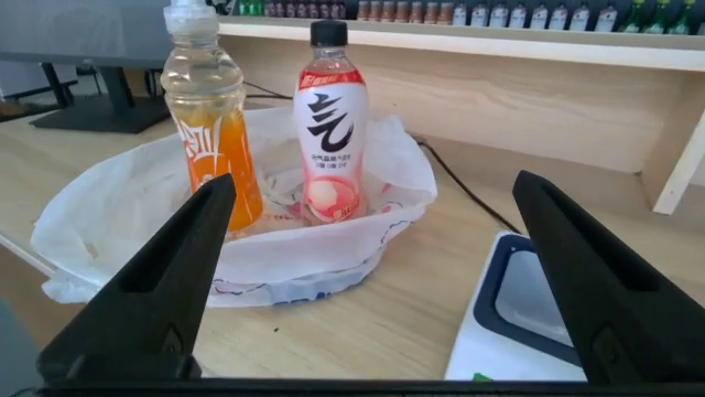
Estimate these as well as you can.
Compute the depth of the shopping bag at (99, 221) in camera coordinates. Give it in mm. 307 mm
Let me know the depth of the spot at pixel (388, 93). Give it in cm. 60.6 cm
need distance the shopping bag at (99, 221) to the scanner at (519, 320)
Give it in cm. 33.3 cm
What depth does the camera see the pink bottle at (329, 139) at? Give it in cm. 28.9 cm
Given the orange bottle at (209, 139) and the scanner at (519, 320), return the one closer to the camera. The scanner
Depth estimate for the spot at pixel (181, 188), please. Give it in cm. 38.6 cm
